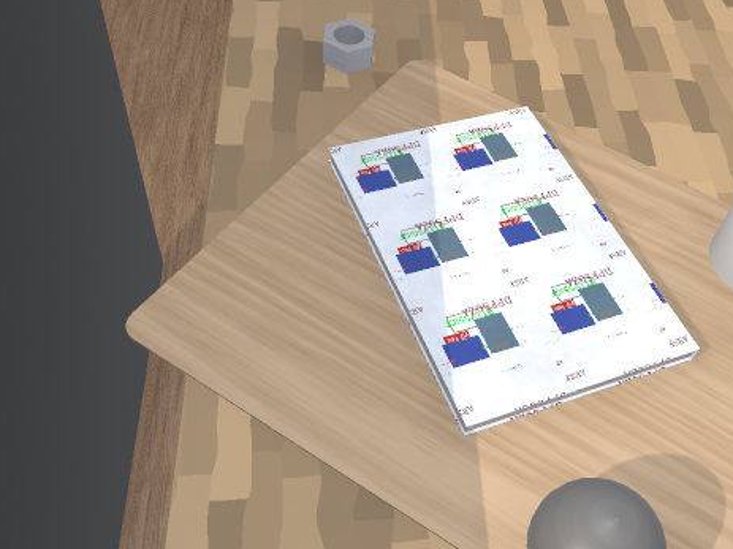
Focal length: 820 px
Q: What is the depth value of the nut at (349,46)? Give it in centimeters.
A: Somewhere near 64.8 cm.
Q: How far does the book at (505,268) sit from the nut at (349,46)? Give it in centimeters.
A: Around 23.5 cm, point to point.
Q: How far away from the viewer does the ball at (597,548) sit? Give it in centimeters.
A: Looks like 35.8 cm.
